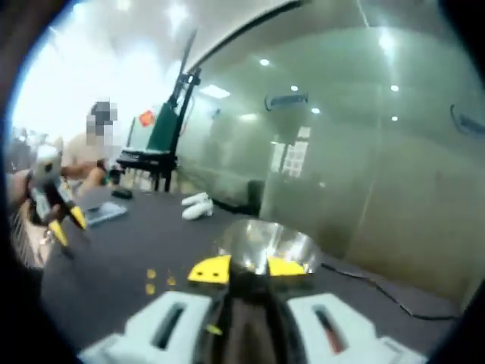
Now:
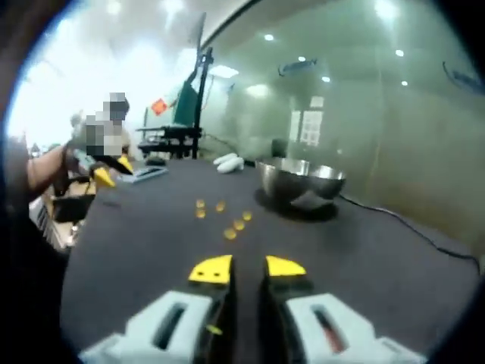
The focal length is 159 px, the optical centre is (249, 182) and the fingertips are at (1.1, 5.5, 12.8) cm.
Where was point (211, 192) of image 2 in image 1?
[173, 244]
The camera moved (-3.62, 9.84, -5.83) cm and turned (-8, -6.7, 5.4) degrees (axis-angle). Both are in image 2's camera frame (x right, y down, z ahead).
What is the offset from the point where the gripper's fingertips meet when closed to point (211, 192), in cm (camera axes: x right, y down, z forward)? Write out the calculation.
Match in image 1: (173, 244)
Lens distortion: too large to triangulate
Depth by eye: about 36.5 cm
Right of the camera = (x - centre x) * depth / focal length = (211 - 249) * 36.5 / 159 = -8.7 cm
Down from the camera = (y - centre y) * depth / focal length = (192 - 182) * 36.5 / 159 = 2.3 cm
Offset = (right, down, depth) - fingertips = (-8.7, 2.3, 36.5) - (1.1, 5.5, 12.8) = (-9.8, -3.2, 23.7) cm
Is that point where the fingertips would close? no
